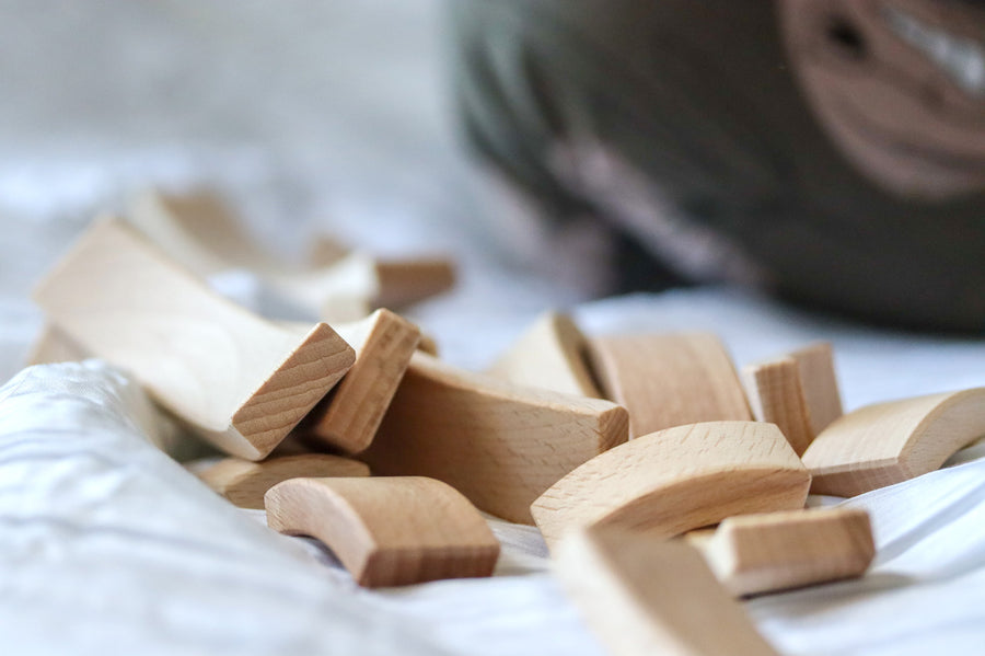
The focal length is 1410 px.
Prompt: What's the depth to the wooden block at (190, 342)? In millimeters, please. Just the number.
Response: 368

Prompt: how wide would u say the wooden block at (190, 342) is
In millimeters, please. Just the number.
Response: 31

